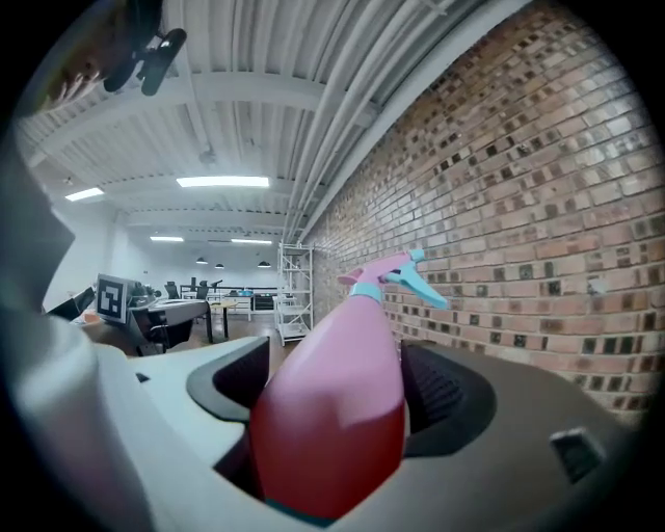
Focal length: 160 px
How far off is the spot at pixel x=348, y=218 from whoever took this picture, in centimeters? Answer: 165.5 cm
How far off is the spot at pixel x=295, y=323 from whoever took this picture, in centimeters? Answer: 325.0 cm
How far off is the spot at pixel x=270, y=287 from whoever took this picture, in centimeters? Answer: 519.6 cm
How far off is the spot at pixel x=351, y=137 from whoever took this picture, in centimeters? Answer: 160.8 cm
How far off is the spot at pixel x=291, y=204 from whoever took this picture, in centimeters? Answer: 261.5 cm
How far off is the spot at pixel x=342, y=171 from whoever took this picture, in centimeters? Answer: 182.1 cm
